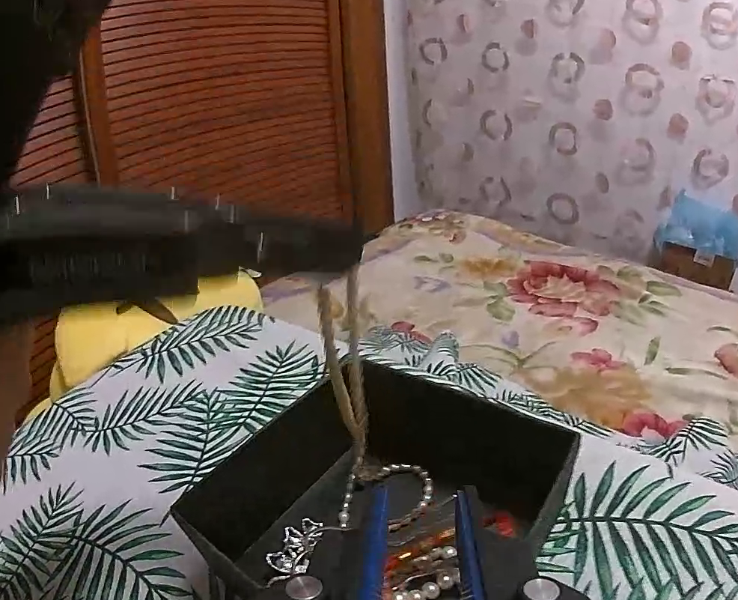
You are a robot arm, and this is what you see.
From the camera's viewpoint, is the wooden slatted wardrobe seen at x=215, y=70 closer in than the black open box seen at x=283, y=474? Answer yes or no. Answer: no
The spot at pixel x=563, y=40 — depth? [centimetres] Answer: About 160.2 cm.
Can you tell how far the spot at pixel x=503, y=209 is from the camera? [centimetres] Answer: Its depth is about 209.6 cm.
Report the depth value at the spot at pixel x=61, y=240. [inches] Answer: That's 2.7 in.
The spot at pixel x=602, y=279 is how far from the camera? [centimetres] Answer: It's roughly 107.1 cm from the lens.
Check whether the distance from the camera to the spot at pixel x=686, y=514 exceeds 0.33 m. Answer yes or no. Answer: no
